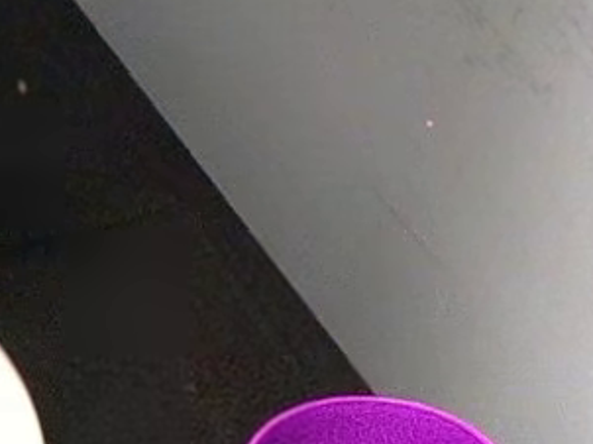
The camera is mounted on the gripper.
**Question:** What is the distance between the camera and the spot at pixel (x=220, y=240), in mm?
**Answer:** I'd say 467 mm.

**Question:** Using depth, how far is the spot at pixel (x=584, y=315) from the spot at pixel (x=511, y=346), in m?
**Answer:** approx 0.08 m

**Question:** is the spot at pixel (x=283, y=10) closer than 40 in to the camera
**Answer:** Yes

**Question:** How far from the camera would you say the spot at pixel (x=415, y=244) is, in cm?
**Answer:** 76 cm.

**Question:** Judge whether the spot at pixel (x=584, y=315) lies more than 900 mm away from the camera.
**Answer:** No

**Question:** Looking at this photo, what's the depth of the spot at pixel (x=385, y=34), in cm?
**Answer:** The camera is 73 cm from the spot at pixel (x=385, y=34).

